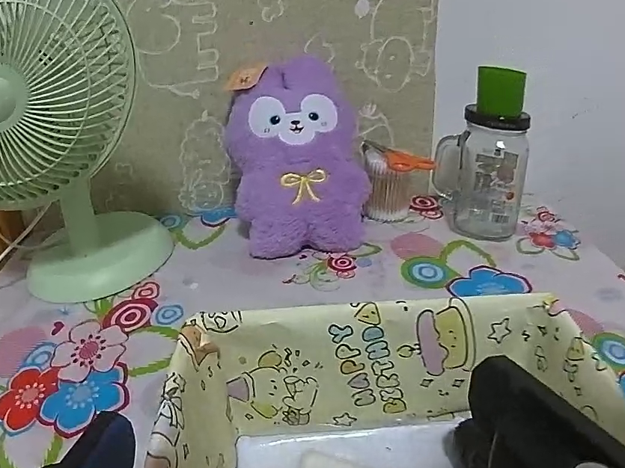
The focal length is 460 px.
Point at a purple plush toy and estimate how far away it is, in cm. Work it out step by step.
Pixel: (288, 135)
Opposite edges: (238, 166), (352, 149)
Size in pixels = √((352 − 238)² + (166 − 149)²) = 115 px
Actual size ≈ 11.7 cm
Depth = focal length × actual size ÷ size in pixels = 460 × 11.7 ÷ 115 = 46.8 cm
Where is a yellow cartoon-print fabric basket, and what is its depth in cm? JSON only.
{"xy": [346, 365], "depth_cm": 23.2}
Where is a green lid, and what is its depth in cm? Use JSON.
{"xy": [501, 88], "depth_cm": 40.7}
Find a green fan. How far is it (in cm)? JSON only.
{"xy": [14, 78], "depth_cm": 25.2}
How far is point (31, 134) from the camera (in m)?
0.284
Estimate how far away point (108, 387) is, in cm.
31.0
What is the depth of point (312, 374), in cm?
23.5
